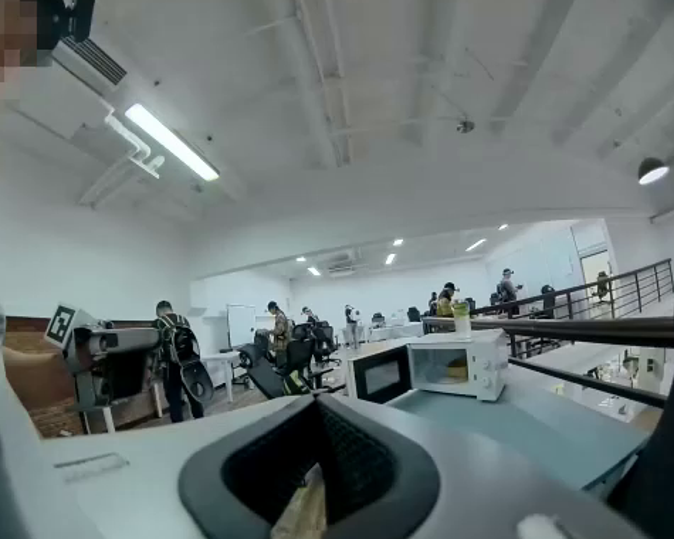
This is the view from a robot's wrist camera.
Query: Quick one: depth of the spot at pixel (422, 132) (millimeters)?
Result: I'd say 3000 mm.
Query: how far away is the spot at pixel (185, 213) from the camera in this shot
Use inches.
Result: I'd estimate 126.6 in.
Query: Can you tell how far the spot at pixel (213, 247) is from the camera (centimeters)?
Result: 340.4 cm or so.
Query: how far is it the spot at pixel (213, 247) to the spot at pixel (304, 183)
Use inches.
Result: 74.4 in or so.
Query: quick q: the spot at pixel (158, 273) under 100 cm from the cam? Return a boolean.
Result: false
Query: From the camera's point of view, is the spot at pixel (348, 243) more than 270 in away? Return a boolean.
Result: false
